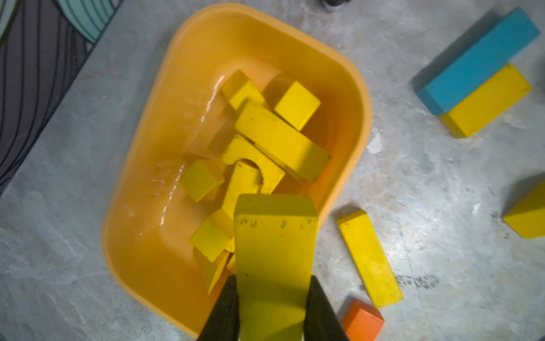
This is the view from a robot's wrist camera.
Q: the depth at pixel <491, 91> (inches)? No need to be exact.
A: 7 inches.
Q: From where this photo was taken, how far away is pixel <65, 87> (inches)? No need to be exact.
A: 10 inches.
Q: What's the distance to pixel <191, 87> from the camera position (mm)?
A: 181 millimeters.
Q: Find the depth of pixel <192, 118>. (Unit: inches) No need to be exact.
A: 8 inches.
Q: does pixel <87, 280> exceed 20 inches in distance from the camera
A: No.
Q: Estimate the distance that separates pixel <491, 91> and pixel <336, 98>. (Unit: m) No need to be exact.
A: 0.14 meters.
